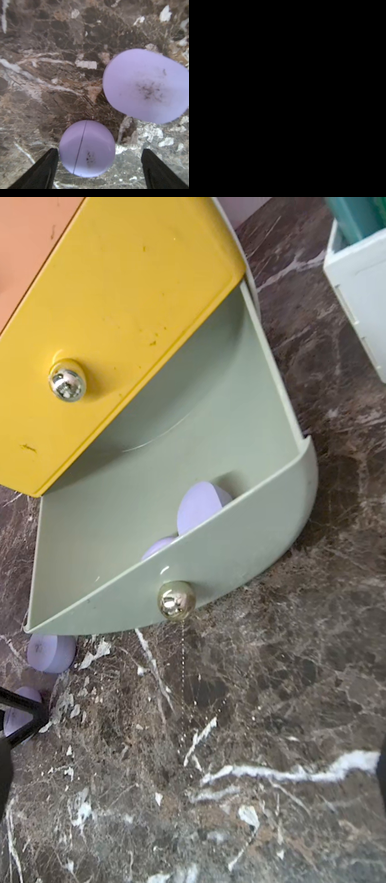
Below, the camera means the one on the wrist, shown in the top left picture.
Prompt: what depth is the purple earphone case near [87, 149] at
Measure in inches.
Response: 3.3 in or so.

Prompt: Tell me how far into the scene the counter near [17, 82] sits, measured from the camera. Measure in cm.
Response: Estimated at 9.3 cm.

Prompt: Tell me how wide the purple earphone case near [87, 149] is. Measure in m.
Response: My estimate is 0.048 m.

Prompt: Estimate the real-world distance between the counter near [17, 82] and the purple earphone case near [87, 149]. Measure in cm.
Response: Best guess: 8.1 cm.

